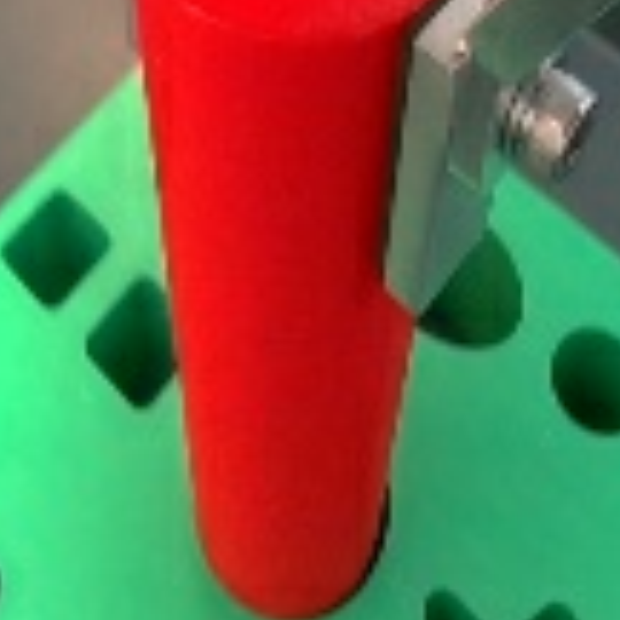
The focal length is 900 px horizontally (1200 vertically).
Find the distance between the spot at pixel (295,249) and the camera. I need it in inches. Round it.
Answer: Relative to the camera, the spot at pixel (295,249) sits at a depth of 5 in.
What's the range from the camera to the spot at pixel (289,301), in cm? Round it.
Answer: Looking through the camera, the spot at pixel (289,301) is about 14 cm away.
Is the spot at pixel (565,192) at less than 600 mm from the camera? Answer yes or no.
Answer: Yes.
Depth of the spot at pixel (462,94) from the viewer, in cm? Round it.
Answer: From where the picture was taken, the spot at pixel (462,94) is about 11 cm away.
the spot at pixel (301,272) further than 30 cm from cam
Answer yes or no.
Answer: No.
